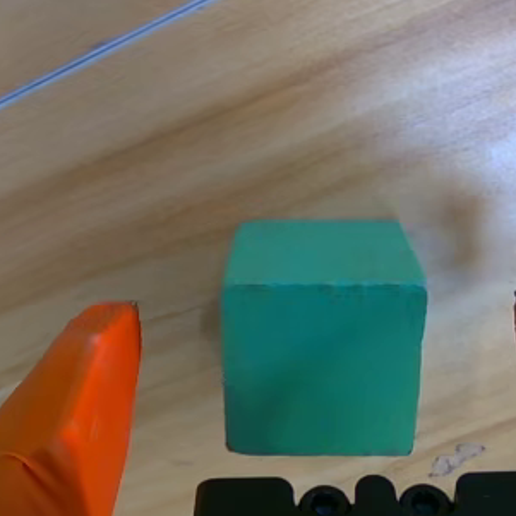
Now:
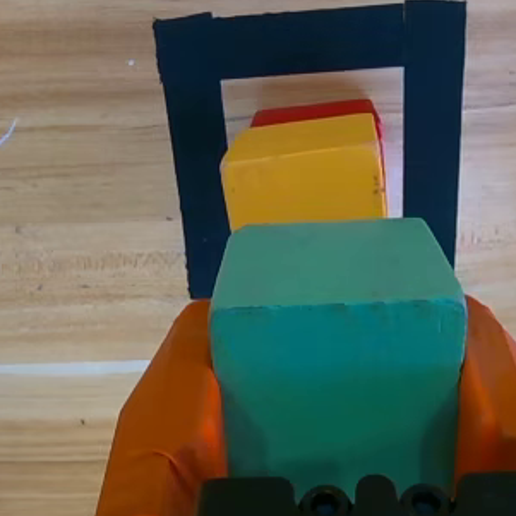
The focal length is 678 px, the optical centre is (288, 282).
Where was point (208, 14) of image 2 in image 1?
out of view
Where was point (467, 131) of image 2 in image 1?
out of view
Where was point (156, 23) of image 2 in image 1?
out of view
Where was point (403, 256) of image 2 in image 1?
moved
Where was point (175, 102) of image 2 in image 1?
out of view
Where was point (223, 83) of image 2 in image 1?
out of view
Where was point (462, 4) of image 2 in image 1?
out of view
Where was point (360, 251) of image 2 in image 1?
moved
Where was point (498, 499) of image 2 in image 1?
on the gripper
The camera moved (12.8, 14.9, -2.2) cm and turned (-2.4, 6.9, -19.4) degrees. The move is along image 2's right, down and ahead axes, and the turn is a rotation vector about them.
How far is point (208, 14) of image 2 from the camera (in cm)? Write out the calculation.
Same point in image 1: out of view, so can't triangulate
Estimated depth ≈ 22.1 cm
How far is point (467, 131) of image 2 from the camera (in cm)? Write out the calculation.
Same point in image 1: out of view, so can't triangulate
Estimated depth ≈ 23.3 cm
